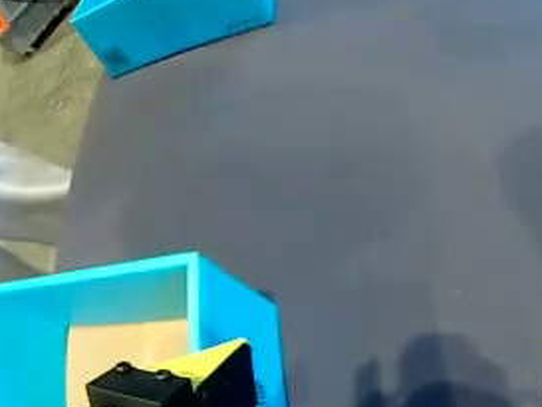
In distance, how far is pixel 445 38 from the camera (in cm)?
46.7

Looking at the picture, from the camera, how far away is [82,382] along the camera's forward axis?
43.6 cm

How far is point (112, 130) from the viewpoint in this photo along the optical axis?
0.62 meters

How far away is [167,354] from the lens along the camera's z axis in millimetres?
412

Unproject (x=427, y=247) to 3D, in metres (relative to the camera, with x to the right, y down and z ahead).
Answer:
(0.142, 0.041, 0.364)

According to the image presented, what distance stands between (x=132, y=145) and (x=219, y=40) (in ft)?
0.68

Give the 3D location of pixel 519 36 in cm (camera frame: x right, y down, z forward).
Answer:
(30.1, -21.6, 43.1)

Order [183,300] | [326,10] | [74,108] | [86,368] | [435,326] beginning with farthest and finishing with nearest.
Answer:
[74,108]
[326,10]
[86,368]
[183,300]
[435,326]

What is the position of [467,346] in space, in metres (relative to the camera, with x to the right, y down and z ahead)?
(0.160, 0.125, 0.313)

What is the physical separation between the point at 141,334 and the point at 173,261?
192 millimetres

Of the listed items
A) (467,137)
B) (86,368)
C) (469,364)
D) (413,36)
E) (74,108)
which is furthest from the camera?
(74,108)

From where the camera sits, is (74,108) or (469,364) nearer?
(469,364)

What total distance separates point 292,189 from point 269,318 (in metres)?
0.14

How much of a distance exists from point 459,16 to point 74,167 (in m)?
0.61

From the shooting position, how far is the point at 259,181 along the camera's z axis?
468 millimetres

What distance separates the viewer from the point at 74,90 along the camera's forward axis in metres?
2.26

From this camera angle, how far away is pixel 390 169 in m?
0.41

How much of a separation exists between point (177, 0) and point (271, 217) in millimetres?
349

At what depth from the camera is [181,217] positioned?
487mm

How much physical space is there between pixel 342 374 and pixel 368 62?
362 mm

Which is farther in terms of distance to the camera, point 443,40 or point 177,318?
point 443,40

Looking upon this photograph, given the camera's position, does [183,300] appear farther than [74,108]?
No

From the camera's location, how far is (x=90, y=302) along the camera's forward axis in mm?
374
